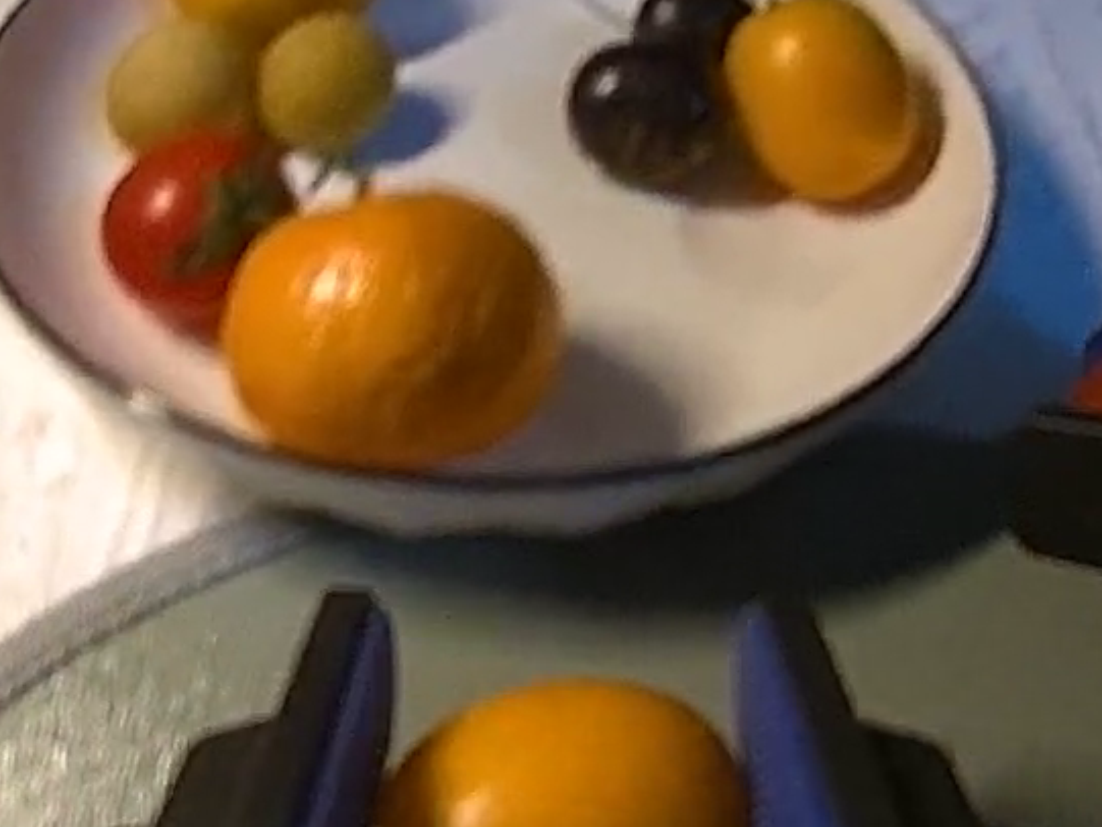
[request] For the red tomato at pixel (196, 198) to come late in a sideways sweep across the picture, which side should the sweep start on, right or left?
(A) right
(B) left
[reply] A
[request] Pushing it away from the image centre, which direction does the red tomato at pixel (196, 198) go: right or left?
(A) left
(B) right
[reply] A
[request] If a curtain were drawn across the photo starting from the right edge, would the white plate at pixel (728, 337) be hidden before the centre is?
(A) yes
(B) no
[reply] A
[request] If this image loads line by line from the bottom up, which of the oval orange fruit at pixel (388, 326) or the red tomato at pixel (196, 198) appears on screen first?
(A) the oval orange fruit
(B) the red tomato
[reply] A
